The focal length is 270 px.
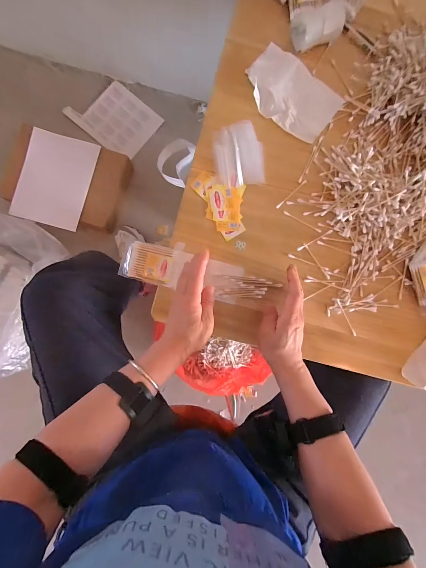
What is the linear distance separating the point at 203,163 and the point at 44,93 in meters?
1.951

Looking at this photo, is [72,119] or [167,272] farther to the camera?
[72,119]

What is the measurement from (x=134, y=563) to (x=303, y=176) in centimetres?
53.1

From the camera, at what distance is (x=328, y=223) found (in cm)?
47.9

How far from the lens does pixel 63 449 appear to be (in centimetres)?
27.0

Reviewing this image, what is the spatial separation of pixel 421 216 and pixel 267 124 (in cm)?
31.5

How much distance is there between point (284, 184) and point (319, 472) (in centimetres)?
43.4

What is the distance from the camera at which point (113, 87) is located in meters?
1.172

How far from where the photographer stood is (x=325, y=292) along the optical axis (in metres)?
0.473

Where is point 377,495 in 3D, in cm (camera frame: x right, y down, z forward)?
(18.5, 23.8, 30.0)

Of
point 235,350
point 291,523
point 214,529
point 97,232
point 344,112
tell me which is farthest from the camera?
point 97,232

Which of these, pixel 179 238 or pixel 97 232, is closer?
pixel 179 238

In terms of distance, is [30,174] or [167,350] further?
[30,174]

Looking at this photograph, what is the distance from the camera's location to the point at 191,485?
1.011ft

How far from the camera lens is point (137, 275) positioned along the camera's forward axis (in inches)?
17.59

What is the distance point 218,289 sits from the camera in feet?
1.491

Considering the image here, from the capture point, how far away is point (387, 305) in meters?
0.478

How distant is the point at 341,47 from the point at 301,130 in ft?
0.578

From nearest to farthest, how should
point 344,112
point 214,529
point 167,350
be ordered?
point 214,529
point 167,350
point 344,112

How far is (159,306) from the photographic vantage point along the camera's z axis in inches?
18.08

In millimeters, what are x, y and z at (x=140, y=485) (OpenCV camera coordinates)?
(-80, 224, 296)

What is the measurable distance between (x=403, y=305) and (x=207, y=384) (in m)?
0.603

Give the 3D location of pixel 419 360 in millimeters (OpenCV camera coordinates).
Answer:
(374, 138, 483)
